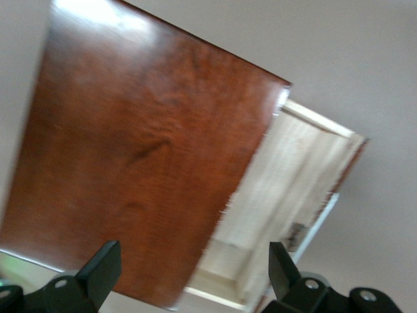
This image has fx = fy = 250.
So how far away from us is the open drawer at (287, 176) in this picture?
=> Approximately 49.6 cm.
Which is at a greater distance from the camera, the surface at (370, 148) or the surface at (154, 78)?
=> The surface at (370, 148).
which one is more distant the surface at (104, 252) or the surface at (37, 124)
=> The surface at (37, 124).
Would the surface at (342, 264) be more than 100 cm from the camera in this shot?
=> No.
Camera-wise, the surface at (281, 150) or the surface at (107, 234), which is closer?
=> The surface at (107, 234).
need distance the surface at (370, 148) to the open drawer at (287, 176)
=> Approximately 18.5 cm.
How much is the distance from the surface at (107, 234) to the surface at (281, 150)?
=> Approximately 33.4 cm.
